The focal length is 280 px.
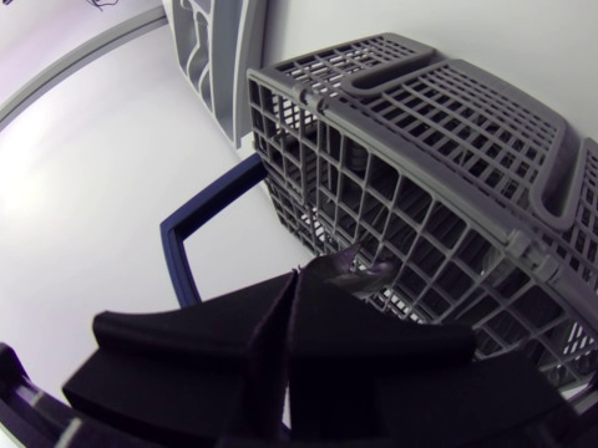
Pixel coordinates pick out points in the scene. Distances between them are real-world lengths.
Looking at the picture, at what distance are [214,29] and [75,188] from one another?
2.303ft

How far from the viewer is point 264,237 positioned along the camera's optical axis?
73.2 cm

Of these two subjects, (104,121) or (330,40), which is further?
(104,121)

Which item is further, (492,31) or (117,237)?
(117,237)

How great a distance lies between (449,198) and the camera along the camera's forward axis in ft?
0.252

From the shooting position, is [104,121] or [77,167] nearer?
[77,167]

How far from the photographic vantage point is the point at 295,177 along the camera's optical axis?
0.162 meters

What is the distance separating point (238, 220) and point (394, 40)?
63.1 cm

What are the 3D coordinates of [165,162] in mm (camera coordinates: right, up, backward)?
(-391, 173, -741)

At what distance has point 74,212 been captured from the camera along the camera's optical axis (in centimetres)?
65.1

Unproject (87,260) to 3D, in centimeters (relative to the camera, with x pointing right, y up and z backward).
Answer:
(-59.0, -11.5, -62.5)

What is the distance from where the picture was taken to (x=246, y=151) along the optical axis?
2.172 ft

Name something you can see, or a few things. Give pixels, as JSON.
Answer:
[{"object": "single blue hoop handle", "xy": [178, 229]}]

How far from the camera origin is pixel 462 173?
0.082 meters

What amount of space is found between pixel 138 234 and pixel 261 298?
0.735m

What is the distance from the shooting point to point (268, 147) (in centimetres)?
16.6

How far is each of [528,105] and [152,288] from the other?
2.533 feet

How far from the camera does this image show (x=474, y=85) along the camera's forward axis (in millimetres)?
116
